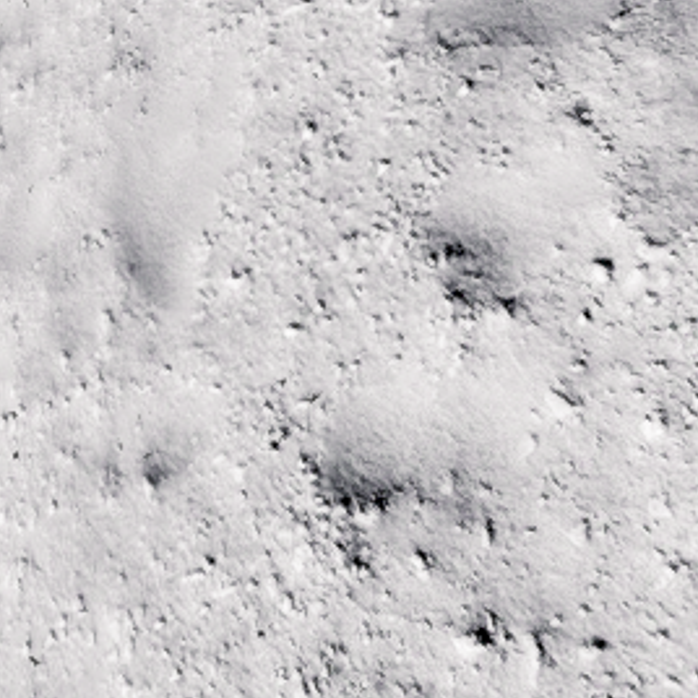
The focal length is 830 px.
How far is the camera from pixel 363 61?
14.4ft

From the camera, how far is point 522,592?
120 inches

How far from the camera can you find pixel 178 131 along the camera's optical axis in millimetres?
5284

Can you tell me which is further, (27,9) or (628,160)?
(27,9)

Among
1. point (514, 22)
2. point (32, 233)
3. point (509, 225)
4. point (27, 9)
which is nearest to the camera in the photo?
point (509, 225)

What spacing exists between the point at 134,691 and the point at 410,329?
2.30 metres

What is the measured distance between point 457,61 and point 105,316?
2636 mm

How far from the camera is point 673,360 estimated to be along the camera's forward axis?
296 centimetres

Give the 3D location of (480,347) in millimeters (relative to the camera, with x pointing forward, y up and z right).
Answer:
(3452, -1, 556)

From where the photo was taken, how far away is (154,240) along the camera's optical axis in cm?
512

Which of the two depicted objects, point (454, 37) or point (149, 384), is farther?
point (149, 384)

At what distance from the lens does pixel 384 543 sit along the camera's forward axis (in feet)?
11.4

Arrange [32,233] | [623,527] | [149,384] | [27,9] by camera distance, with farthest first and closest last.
1. [27,9]
2. [32,233]
3. [149,384]
4. [623,527]

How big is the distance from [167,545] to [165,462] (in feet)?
1.49

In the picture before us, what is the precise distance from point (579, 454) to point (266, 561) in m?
1.58

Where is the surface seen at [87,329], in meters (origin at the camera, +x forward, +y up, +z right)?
(5.32, 0.11, -1.63)

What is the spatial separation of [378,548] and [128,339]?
89.5 inches

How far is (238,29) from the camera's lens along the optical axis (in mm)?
5177

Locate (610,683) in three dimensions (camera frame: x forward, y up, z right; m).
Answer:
(2.76, -1.15, 0.90)

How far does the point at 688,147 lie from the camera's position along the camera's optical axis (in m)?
3.17

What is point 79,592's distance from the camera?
183 inches

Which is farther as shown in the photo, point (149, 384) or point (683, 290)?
point (149, 384)

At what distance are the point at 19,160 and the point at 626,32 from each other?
15.6 ft
